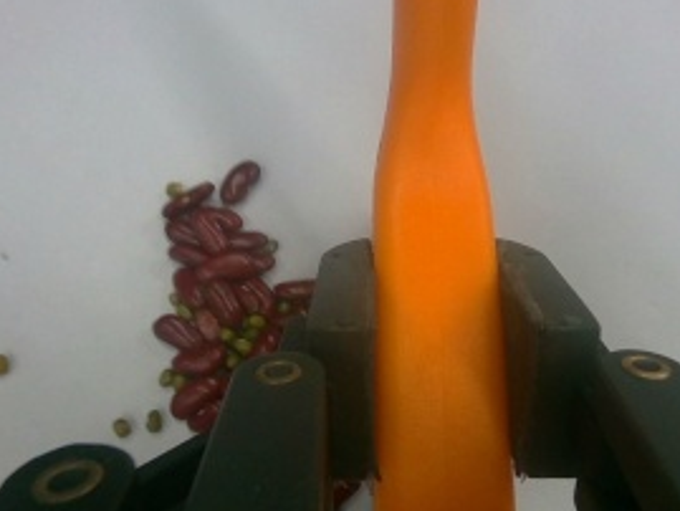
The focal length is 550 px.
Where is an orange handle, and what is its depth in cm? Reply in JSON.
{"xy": [443, 489], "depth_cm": 8.4}
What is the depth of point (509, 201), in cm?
18.9
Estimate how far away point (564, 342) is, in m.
0.077
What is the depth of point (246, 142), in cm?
18.2
